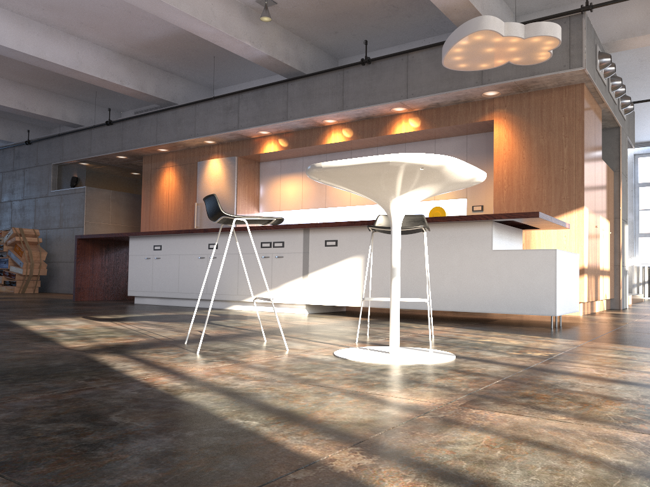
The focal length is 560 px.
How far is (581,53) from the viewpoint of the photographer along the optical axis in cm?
612

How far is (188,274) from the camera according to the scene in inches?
277

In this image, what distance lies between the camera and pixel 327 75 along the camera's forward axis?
7999mm

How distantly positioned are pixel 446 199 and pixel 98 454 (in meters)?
7.19

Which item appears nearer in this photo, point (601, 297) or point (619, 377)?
point (619, 377)

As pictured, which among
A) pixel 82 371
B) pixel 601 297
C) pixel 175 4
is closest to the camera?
pixel 82 371

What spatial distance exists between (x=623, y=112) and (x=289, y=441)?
28.6ft

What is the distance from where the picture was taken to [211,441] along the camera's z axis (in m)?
1.33

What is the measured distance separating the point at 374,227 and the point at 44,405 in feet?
7.04

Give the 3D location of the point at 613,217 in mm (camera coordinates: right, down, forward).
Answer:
(3911, -571, 8311)

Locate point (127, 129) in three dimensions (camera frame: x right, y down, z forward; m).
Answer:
(-4.13, -2.36, 10.50)

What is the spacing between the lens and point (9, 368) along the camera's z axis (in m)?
2.31

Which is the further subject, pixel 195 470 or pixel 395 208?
pixel 395 208

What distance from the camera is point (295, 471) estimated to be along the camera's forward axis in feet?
3.73

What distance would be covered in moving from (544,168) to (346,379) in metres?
5.38

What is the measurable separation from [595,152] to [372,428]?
21.9 feet

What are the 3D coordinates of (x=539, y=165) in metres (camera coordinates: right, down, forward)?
(2.30, -1.09, 6.79)

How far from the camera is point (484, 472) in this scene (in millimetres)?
1144

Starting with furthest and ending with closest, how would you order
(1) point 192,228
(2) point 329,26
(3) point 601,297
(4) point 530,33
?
(1) point 192,228, (2) point 329,26, (3) point 601,297, (4) point 530,33

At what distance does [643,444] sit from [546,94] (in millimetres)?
6164

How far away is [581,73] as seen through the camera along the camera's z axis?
6.27 meters

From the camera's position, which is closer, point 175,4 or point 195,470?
point 195,470

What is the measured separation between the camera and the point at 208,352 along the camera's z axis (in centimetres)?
289
